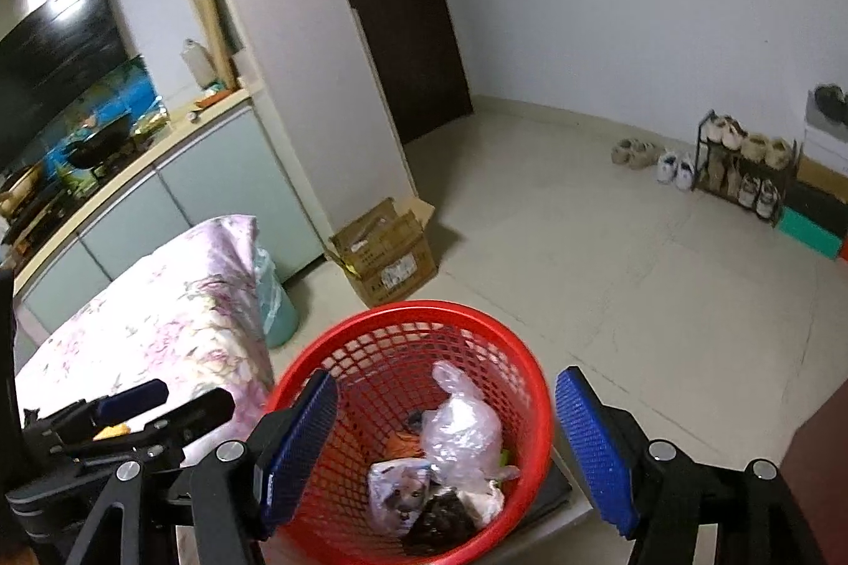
> The cardboard box at (382, 254) — how wide is it in reality?
About 301 millimeters.
> Depth of the cardboard box at (382, 254) from the viewer?
About 1147 millimeters.
> At what distance from the camera does the pink flowered cloth at (178, 318) appear?
About 346 millimeters.
